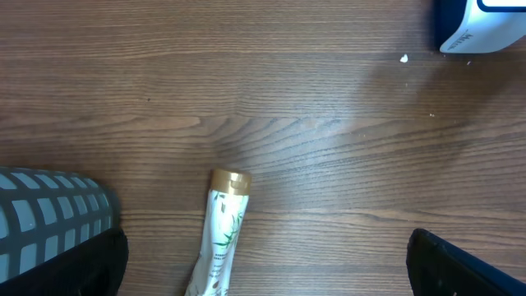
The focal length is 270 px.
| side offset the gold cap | left by 37 mm |
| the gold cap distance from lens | 302 mm |
